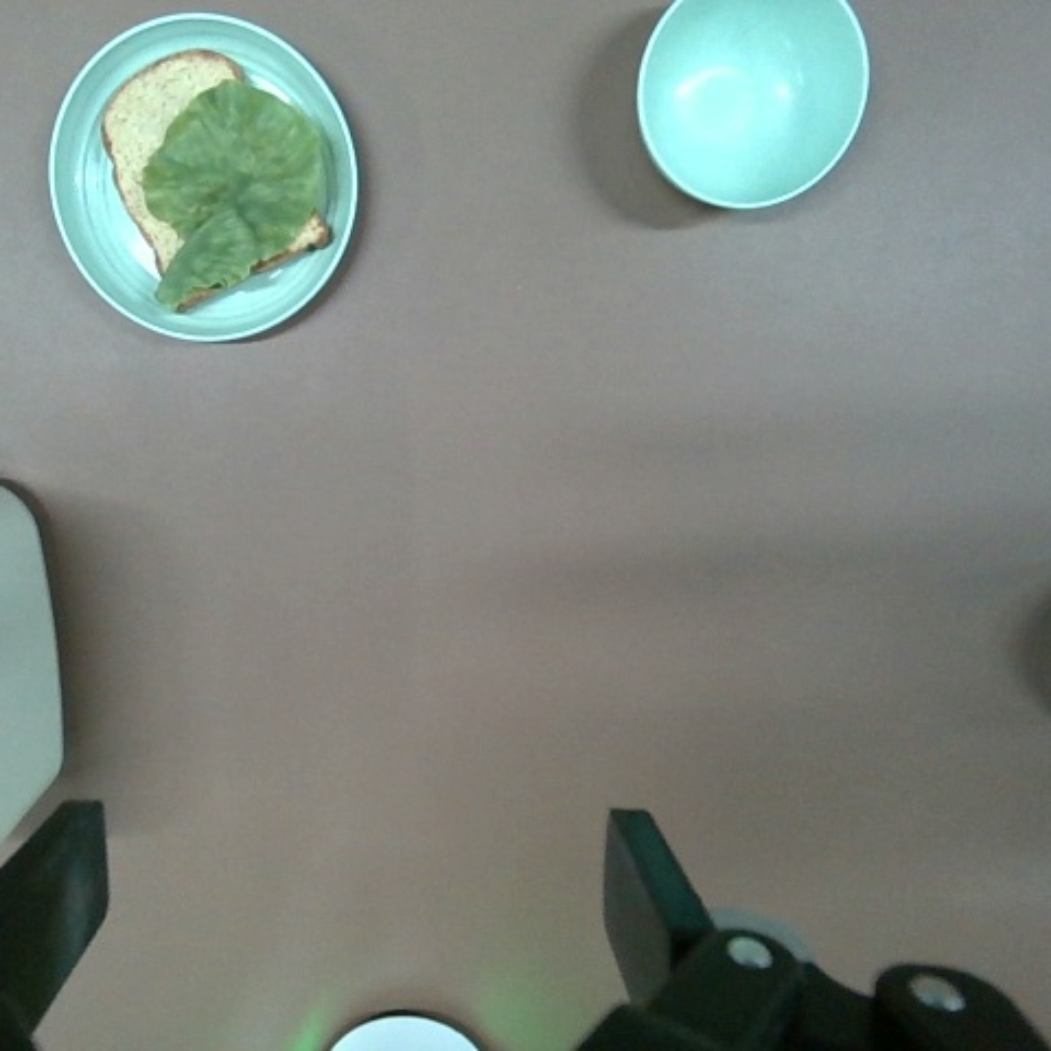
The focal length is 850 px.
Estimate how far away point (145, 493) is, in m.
0.614
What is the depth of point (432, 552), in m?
0.618
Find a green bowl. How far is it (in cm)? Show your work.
Pixel: (749, 86)
Endpoints: (638, 104), (863, 104)
Apparent size = 863 - 638 = 225 px
True size ≈ 13.3 cm
Distance from the camera = focal length * true size / apparent size = 850 * 13.3 / 225 = 50.2 cm
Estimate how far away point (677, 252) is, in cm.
56.9
